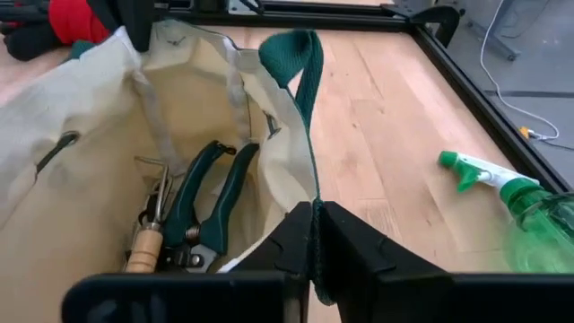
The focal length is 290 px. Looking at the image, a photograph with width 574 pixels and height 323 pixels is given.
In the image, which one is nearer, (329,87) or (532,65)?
(329,87)

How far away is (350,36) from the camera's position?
1.667 feet

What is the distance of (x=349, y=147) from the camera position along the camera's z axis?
12.63 inches

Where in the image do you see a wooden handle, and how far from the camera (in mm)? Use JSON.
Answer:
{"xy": [142, 248], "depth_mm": 181}

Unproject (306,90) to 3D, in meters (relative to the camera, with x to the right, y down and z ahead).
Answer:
(0.009, -0.036, 0.144)

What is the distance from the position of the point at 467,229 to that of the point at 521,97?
7.641 feet

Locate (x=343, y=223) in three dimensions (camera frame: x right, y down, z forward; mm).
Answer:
(16, 18, 84)

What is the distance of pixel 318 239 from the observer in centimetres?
9.5

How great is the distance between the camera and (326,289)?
92 millimetres

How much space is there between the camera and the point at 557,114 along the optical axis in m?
1.886

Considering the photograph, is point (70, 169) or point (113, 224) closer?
point (70, 169)

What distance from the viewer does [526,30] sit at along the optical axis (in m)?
2.750

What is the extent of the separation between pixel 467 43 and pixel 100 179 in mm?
3077

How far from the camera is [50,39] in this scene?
392mm

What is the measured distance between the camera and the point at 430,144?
33.3 centimetres

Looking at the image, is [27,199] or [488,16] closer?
[27,199]

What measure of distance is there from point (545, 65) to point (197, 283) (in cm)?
322.3

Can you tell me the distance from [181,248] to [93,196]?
0.207 feet
